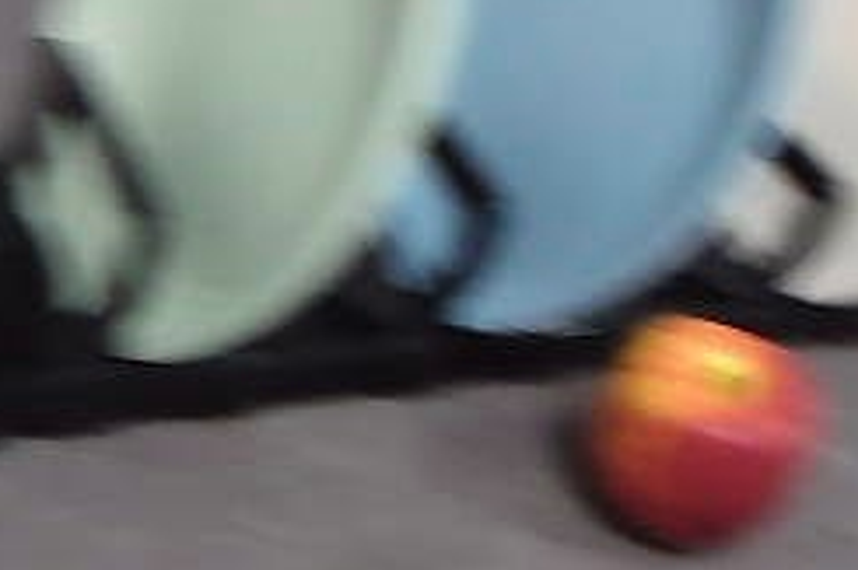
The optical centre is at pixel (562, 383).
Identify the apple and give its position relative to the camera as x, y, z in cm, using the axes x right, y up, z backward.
(4.4, -1.5, -49.8)
